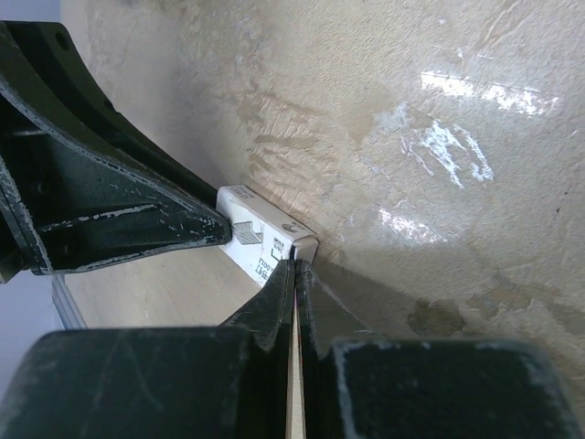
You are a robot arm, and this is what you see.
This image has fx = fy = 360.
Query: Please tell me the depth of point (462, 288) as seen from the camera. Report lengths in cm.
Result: roughly 11.2 cm
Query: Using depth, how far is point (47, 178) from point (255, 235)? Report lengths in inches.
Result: roughly 3.6 in
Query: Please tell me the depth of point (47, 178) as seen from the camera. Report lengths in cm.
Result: roughly 15.0 cm
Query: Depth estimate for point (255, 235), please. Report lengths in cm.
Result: roughly 16.0 cm
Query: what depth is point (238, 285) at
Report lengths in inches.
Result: roughly 7.9 in
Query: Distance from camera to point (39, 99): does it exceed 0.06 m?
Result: yes
